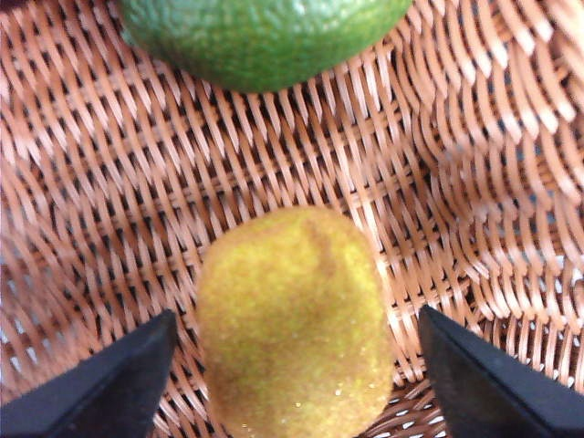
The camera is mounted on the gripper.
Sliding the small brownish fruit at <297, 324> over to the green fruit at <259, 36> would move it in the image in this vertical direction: up.
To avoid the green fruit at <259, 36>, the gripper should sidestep right.
